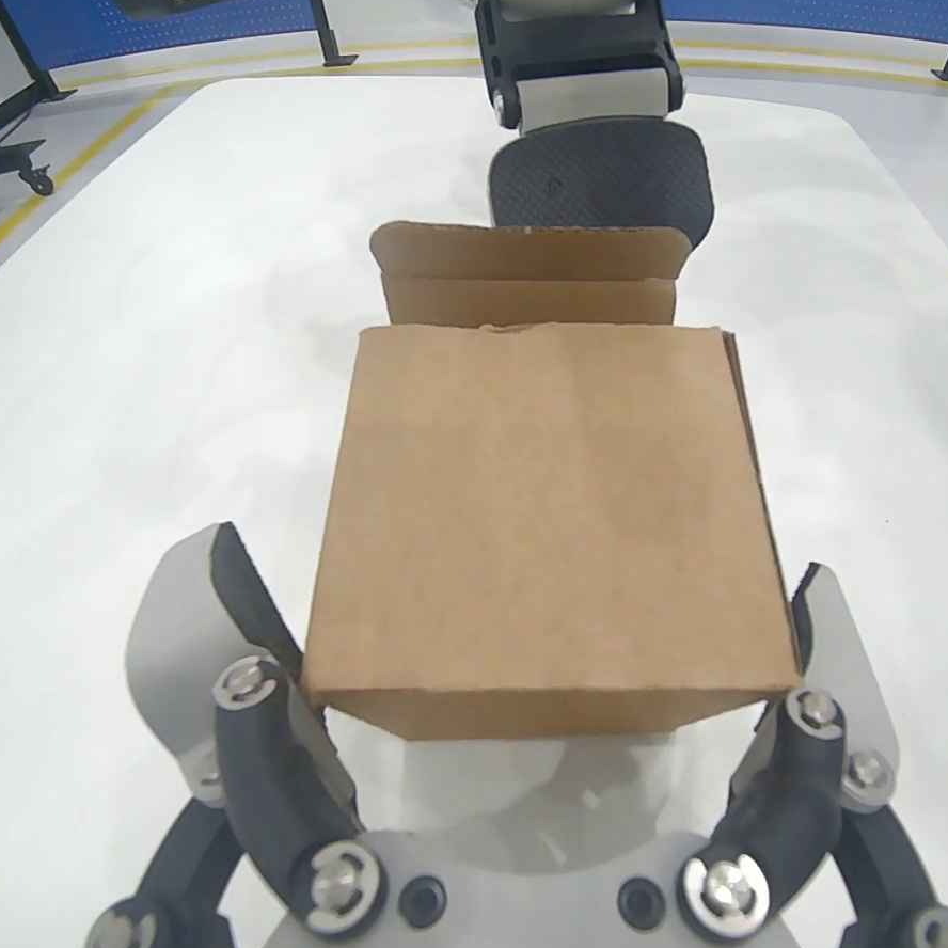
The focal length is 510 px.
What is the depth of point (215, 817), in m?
0.079
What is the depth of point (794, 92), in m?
2.006
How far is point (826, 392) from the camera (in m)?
0.238
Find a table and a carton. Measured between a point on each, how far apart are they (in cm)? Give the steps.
Table: pixel (97, 395), depth ≈ 22.4 cm
Carton: pixel (549, 525), depth ≈ 9.4 cm
Difference in the image plane ≈ 21.5 cm
Depth difference = 22.4 - 9.4 = 13.0 cm
Distance = √(difference in the image plane² + depth difference²) = √(21.5² + 13.0²) = 25.1 cm
